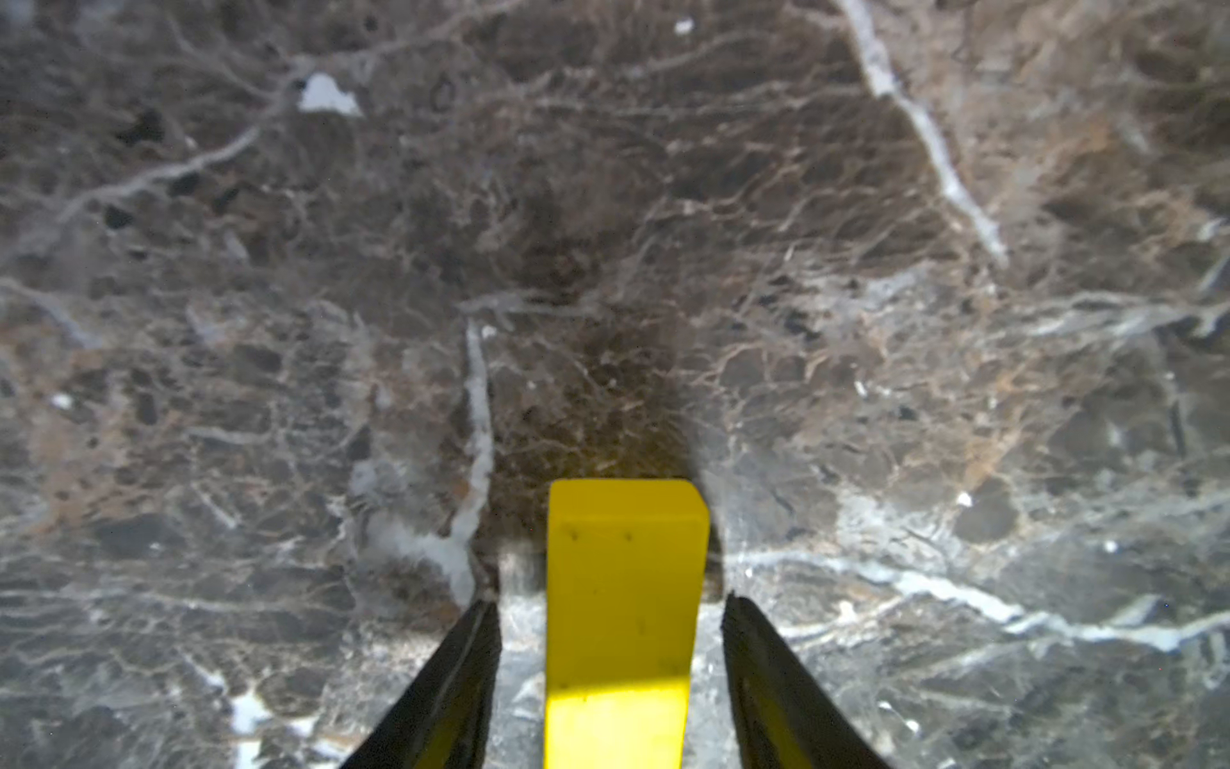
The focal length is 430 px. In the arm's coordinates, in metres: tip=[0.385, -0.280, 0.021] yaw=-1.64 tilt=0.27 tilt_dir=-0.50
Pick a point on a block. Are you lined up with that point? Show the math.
Block: at (625, 600)
Going straight down, the gripper lands at: (605, 618)
Offset right in the picture ≈ 0.002 m
Offset up in the picture ≈ 0.014 m
Picture right, in the arm's axes = (cos(yaw), sin(yaw)) = (cos(-1.64), sin(-1.64)) = (-0.069, -0.998)
Picture up, in the arm's axes = (-sin(yaw), cos(yaw)) = (0.998, -0.069)
Move = offset right · picture right + offset up · picture up = 0.002 · (-0.069, -0.998) + 0.014 · (0.998, -0.069) = (0.014, -0.003) m
Target = tip + move = (0.385, -0.280) + (0.014, -0.003) = (0.399, -0.283) m
Distance to move = √(0.014² + (-0.003)²) = 0.014 m
Lined up (within 0.02 m)? 0.014 < 0.02, so yes
